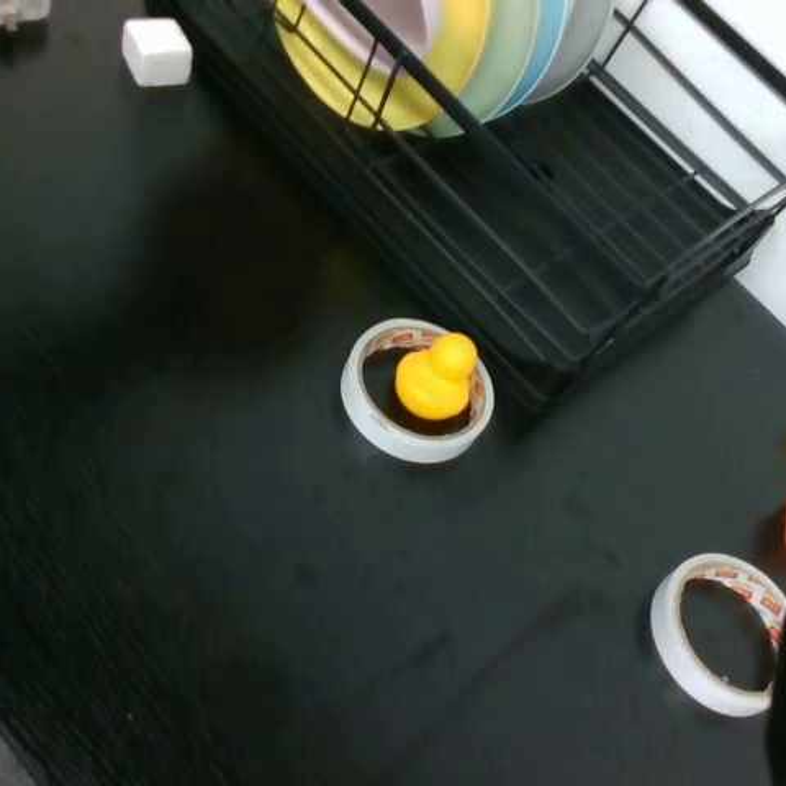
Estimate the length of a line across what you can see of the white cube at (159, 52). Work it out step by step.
Real size ≈ 4.4 cm
Endpoints: (123, 52), (192, 52)
Apparent size = 192 - 123 = 69 px
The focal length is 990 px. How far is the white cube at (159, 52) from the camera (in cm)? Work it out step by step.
Distance = focal length · real size / apparent size = 990 · 4.4 / 69 = 63.1 cm
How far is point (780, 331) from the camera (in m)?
0.78
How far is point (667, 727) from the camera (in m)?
0.55
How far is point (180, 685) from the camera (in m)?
0.46
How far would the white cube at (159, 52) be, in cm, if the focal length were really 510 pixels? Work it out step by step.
Distance = focal length · real size / apparent size = 510 · 4.4 / 69 = 32.5 cm
